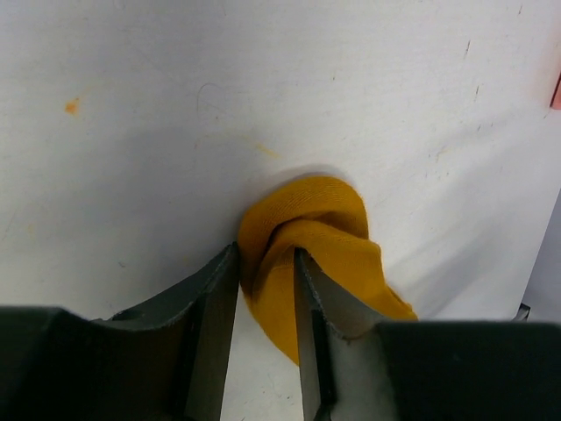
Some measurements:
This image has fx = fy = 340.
The mustard sock sits 3 cm from the gripper's fingertips.
